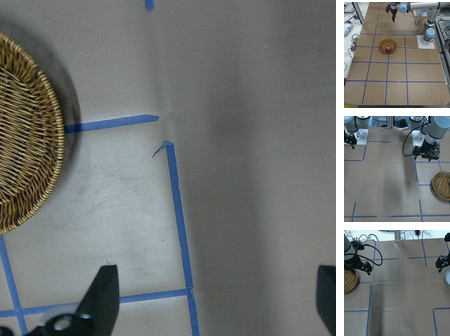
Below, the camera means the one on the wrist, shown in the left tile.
The estimated depth of the basket at (0, 140) from the camera is 39.7 centimetres.
From the lens, the spot at (3, 295) is about 44.3 centimetres away.
Seen from the camera, the spot at (229, 234) lies at a depth of 41.6 centimetres.
Looking through the camera, the spot at (171, 44) is about 37.4 centimetres away.
